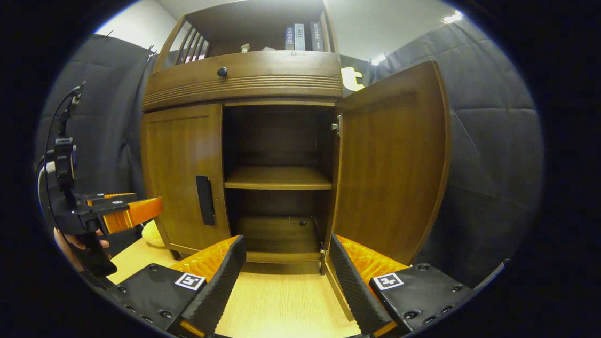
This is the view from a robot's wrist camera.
Question: Check whether the spot at (299,233) lies at a greater depth than the spot at (372,61). (yes/no)
Answer: No.

Question: What's the camera depth reading for the spot at (333,111)? Measure in inches. Tell me briefly.
Answer: Around 15.4 inches.

Question: How far away from the viewer does the spot at (228,281) sit? Measure in inches. Tell me briefly.
Answer: 3.3 inches from the camera.

